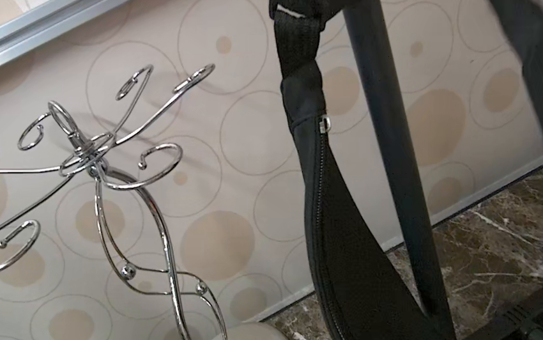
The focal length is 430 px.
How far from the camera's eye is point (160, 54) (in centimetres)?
46.7

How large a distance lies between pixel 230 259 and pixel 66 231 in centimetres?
21.8

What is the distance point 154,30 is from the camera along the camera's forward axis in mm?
457

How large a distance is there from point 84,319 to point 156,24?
0.374 meters

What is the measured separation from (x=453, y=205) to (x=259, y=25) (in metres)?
0.405

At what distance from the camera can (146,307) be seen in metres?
0.583

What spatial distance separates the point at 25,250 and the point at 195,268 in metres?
0.213

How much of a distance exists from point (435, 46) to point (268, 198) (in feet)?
0.921

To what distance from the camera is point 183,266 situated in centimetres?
57.6

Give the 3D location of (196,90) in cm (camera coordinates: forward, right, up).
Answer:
(49.5, -8.9, 8.5)

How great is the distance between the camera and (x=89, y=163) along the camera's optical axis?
338 millimetres

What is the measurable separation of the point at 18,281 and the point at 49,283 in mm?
36

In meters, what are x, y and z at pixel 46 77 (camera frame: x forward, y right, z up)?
(0.439, -0.237, 0.090)

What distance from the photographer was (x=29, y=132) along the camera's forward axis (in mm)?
452

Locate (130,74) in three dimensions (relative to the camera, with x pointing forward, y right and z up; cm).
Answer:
(46.5, -15.6, 9.7)

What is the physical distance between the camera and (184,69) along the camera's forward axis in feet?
1.581

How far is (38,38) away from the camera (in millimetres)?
404

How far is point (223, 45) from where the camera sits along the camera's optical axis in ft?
1.596
